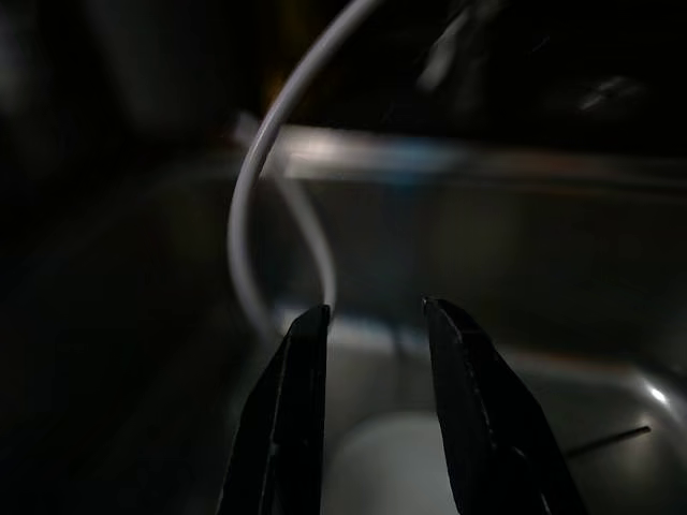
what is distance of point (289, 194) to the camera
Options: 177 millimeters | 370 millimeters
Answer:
370 millimeters
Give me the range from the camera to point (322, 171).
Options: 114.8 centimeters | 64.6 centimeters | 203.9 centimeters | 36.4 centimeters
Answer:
36.4 centimeters
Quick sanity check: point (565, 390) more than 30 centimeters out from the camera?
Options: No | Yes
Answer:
Yes
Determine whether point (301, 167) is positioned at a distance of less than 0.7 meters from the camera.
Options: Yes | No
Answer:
Yes
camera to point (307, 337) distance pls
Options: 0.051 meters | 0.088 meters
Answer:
0.088 meters
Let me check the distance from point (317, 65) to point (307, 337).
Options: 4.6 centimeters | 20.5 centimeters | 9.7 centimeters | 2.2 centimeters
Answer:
20.5 centimeters
